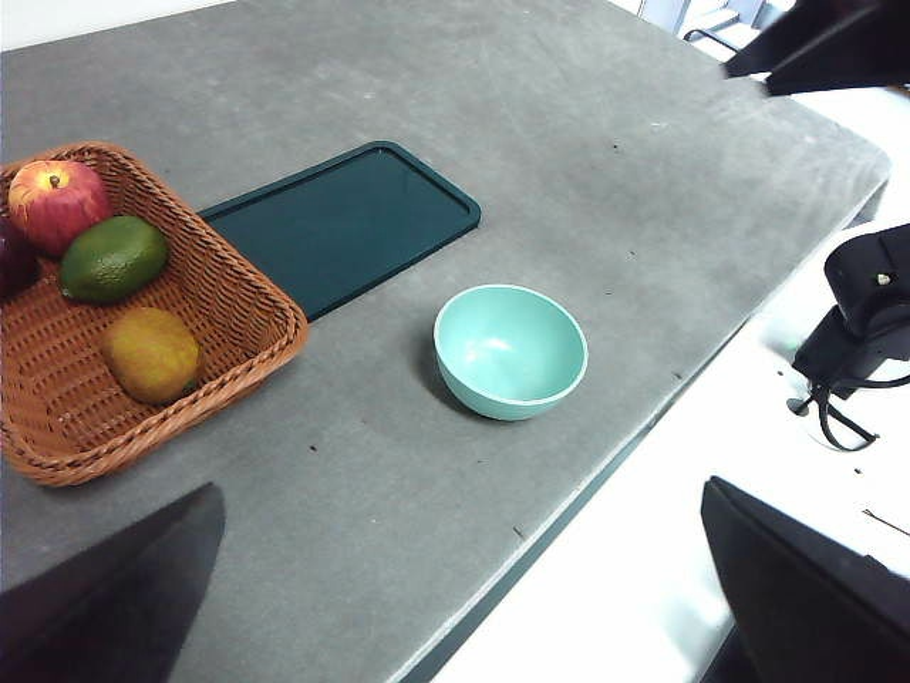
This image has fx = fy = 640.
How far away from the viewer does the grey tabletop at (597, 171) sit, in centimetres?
76.5 cm

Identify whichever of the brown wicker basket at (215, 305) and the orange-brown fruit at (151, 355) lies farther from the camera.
The brown wicker basket

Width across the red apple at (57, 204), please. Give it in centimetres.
6.9 cm

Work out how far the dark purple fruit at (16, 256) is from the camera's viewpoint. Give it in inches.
18.8 in

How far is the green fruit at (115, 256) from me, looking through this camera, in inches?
18.8 in

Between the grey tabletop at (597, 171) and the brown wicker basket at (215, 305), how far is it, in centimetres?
47.1 cm

